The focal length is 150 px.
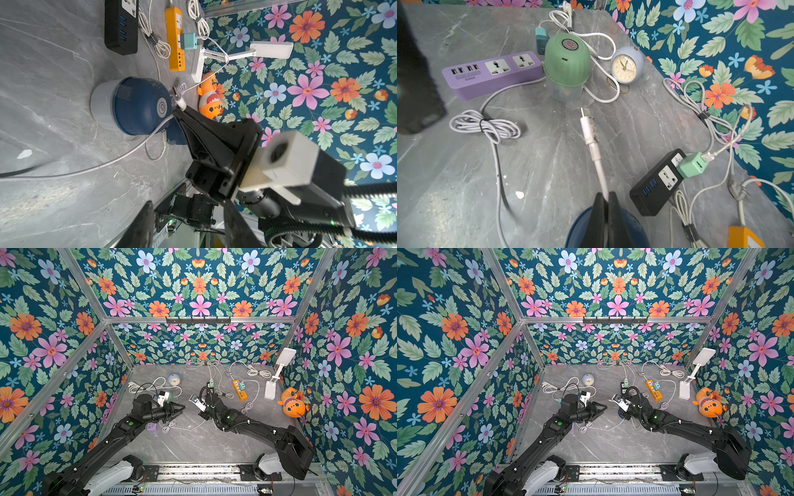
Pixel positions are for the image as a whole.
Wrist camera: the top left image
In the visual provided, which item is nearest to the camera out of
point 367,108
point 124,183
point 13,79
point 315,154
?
point 315,154

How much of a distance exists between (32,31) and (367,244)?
1173 millimetres

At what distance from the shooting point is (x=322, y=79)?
0.648 metres

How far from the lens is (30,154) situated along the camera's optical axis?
0.175m

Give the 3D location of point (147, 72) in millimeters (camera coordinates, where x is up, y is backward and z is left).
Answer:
(120, -374, 127)

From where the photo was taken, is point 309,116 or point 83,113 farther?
point 309,116

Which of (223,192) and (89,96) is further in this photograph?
(89,96)

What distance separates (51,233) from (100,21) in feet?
1.010

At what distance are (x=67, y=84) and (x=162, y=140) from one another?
0.279 metres

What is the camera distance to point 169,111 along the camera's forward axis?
256 mm

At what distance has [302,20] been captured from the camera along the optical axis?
65.4 cm

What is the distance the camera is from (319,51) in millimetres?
643

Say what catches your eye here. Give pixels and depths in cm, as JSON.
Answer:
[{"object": "navy blue domed meat grinder", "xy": [131, 103], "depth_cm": 20.4}]

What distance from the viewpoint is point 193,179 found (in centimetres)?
18.9

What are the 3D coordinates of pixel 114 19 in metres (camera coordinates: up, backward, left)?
(0.165, -0.246, 0.141)

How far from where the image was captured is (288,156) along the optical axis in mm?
108

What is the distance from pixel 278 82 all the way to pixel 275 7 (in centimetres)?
30.6

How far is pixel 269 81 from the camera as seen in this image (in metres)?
0.717
